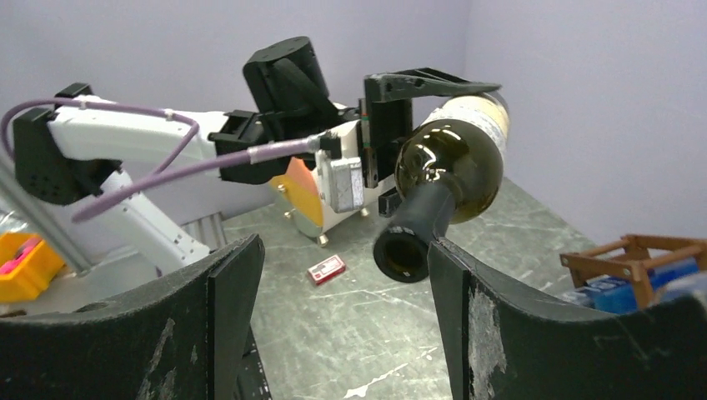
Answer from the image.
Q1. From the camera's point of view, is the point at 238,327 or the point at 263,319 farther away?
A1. point at 263,319

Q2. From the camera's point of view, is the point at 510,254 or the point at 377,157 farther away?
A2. point at 510,254

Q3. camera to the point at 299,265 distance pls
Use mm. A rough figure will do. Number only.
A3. 765

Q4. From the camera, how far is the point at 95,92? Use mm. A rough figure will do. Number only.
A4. 642

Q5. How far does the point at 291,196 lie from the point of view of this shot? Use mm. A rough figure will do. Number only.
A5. 757

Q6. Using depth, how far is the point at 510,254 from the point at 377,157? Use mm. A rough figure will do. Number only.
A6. 531

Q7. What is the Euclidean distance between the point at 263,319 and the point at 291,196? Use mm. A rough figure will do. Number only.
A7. 248

